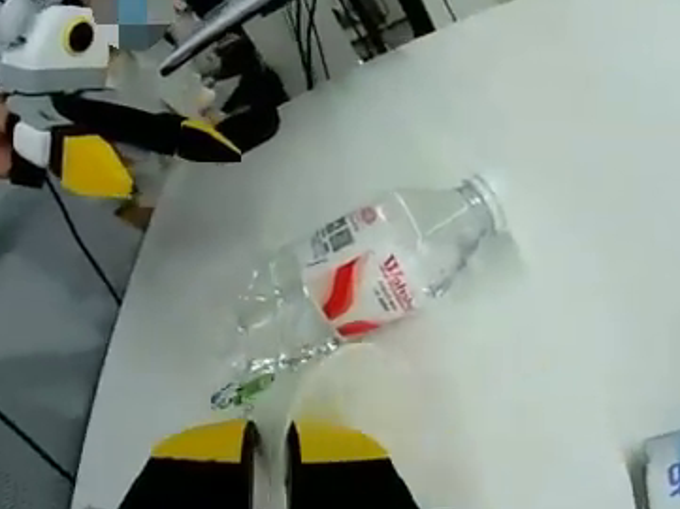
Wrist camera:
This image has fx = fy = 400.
- Range to point (428, 408)?
a) 6.9 in
b) 4.8 in
- a) 6.9 in
- Is point (485, 396) in front of point (68, 376), as seen from the camera?
a) Yes
b) No
- a) Yes
- Please tell me the depth of point (505, 328) as seen from the camera.
a) 10.7 in
b) 7.2 in
c) 15.8 in
- b) 7.2 in
- Is point (179, 391) or point (449, 404) the nearer one?
a) point (179, 391)
b) point (449, 404)
- b) point (449, 404)
